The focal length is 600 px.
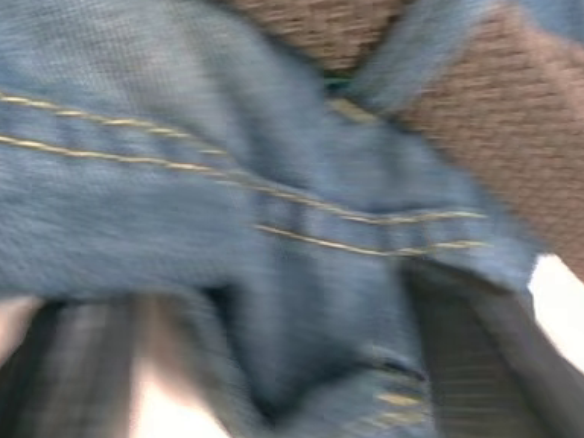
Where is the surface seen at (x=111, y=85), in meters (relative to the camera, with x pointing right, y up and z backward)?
(-0.026, 0.019, -0.084)

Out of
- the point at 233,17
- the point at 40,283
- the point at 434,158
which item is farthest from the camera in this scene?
the point at 434,158

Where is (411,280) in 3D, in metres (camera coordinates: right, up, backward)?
(0.018, -0.010, -0.094)

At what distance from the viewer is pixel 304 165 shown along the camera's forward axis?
10.9 cm

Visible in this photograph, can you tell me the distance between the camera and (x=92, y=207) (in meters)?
0.076

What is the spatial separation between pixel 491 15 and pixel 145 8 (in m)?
0.063

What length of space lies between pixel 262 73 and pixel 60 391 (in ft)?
0.213

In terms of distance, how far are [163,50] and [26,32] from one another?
21 millimetres

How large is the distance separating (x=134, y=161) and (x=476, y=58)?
7.0 cm

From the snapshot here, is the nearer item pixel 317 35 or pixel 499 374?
pixel 499 374

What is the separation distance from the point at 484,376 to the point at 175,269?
0.043 metres

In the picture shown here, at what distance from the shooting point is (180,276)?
8.7 cm

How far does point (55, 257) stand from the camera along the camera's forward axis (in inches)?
2.77

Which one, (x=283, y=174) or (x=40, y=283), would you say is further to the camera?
(x=283, y=174)

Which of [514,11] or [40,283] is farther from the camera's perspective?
[514,11]

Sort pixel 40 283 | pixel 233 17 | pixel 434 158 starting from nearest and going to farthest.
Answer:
pixel 40 283, pixel 233 17, pixel 434 158

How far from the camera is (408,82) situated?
0.378 feet

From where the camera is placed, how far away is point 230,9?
0.100 meters

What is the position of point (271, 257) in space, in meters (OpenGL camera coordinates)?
(-0.004, -0.007, -0.101)

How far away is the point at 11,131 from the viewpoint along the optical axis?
0.070 meters

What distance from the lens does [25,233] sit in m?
0.068

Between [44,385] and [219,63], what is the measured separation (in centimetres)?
6.0

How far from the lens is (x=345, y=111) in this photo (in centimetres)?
11.7
